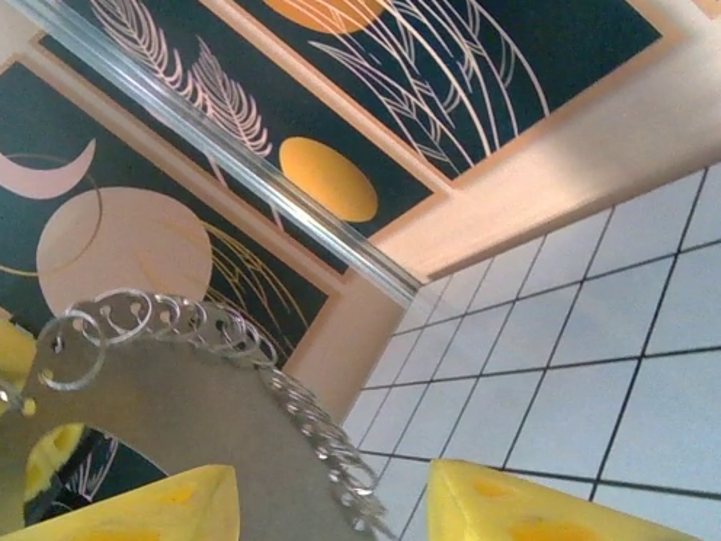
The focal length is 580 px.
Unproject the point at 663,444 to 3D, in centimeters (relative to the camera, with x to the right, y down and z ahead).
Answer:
(18.7, 10.8, 36.6)

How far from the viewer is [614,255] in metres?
0.55

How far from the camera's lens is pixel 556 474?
42.5cm

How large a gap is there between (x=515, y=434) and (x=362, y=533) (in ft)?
1.15

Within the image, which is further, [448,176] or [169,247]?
[169,247]

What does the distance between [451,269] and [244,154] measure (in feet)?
1.24

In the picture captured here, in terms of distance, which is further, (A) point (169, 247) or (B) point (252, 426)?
(A) point (169, 247)

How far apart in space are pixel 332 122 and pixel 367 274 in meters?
0.30

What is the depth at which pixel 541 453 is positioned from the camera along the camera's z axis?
1.486ft

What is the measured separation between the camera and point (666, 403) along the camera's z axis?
386 millimetres

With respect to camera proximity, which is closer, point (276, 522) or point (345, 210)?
point (276, 522)

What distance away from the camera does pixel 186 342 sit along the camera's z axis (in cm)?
16.7

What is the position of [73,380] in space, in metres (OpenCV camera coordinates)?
(-0.082, 0.031, 0.158)

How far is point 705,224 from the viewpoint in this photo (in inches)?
18.49

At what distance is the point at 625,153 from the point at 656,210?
74 mm

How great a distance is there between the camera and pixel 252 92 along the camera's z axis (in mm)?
806

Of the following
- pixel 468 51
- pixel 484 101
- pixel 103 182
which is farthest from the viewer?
pixel 103 182

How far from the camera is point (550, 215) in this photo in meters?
0.71

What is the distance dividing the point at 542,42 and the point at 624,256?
0.678ft

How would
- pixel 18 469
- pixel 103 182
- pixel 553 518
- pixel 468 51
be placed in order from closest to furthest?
1. pixel 553 518
2. pixel 18 469
3. pixel 468 51
4. pixel 103 182

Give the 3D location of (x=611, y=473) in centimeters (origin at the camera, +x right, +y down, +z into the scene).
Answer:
(16.4, 13.3, 38.5)

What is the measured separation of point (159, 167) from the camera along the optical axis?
0.89m

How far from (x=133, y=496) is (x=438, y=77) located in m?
0.61
